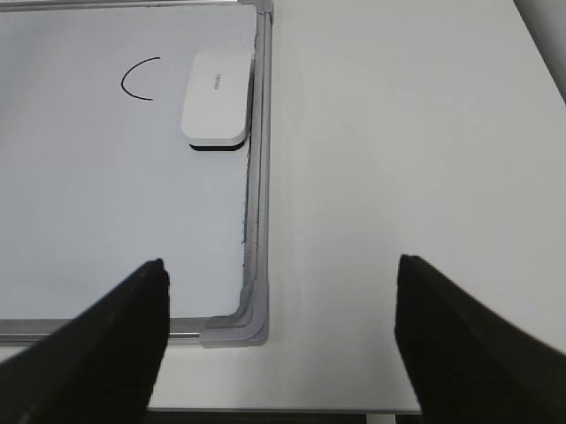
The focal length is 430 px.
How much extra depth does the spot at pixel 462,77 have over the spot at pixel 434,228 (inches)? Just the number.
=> 4.5
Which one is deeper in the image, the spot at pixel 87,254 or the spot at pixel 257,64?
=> spot at pixel 257,64
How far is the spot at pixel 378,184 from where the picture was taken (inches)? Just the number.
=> 15.8
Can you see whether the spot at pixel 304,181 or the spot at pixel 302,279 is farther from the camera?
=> spot at pixel 304,181
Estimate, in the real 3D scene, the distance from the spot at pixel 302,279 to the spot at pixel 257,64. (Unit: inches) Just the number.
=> 10.6
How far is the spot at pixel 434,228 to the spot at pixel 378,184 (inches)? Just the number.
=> 2.5
